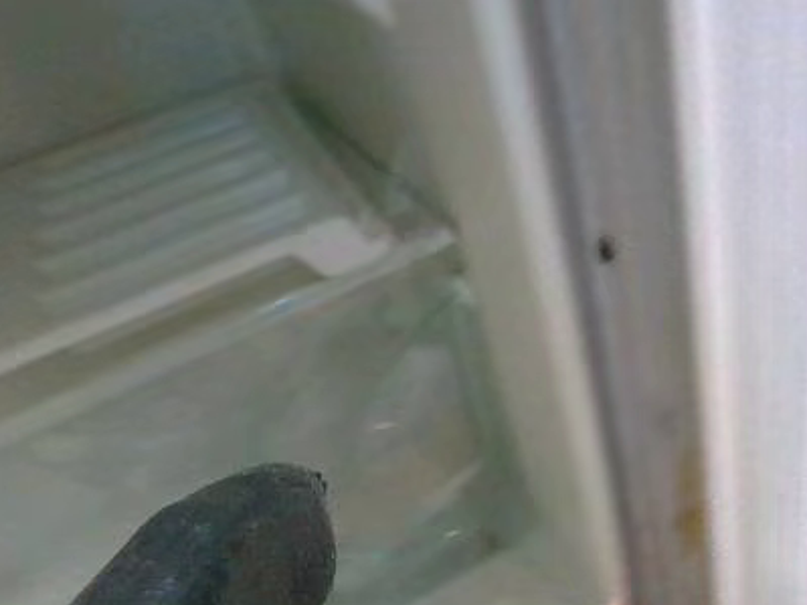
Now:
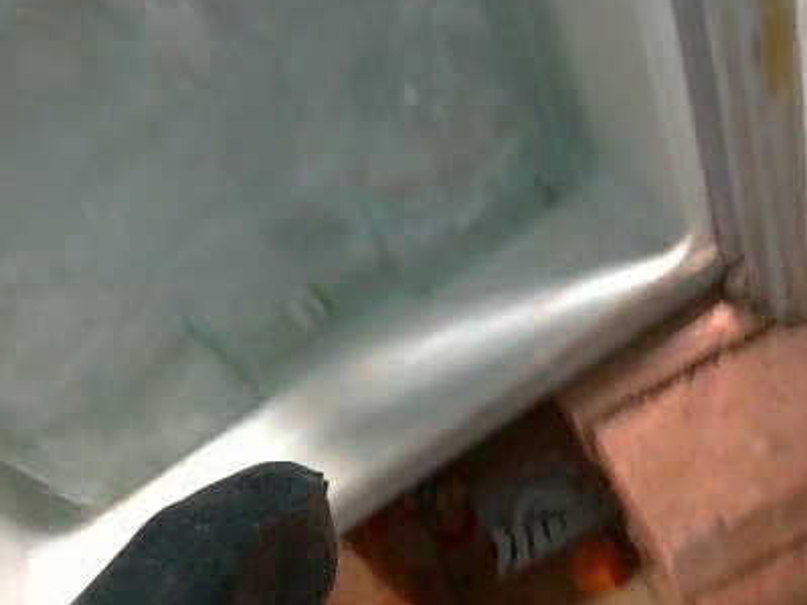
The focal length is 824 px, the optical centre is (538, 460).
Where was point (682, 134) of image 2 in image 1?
[610, 542]
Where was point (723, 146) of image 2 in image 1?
[643, 561]
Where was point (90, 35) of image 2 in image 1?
[107, 442]
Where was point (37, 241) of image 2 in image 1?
[17, 594]
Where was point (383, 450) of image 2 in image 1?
out of view
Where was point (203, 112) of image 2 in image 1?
[193, 492]
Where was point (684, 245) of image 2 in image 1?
out of view
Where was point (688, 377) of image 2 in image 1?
out of view
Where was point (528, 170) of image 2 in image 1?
[475, 522]
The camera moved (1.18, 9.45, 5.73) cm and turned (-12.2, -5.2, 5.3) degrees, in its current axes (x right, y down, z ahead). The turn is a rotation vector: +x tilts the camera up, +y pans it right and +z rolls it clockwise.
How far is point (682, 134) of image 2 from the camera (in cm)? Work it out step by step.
Same point in image 1: (610, 542)
Lens distortion: small
With the camera's turn undone = (610, 542) rotated by (12.2, 5.2, -5.3) degrees = (686, 355)
Shift in y = 355 − 134 = 221 px
Pixels from centre = 355 − 460 = -105 px
Depth = (focal length × move down − pixels from centre × move ahead) / shift = (824 × 9.45 − (-105) × 5.73) / 221 = (7786.8 − (-601.65)) / 221 = 8388.45 / 221 = 38.0 cm
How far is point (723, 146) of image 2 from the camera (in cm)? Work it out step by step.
Same point in image 1: (643, 561)
Lens distortion: small
With the camera's turn undone = (643, 561) rotated by (12.2, 5.2, -5.3) degrees = (721, 371)
Shift in y = 371 − 146 = 225 px
Pixels from centre = 371 − 460 = -89 px
Depth = (focal length × move down − pixels from centre × move ahead) / shift = (824 × 9.45 − (-89) × 5.73) / 225 = (7786.8 − (-509.97)) / 225 = 8296.77 / 225 = 36.9 cm
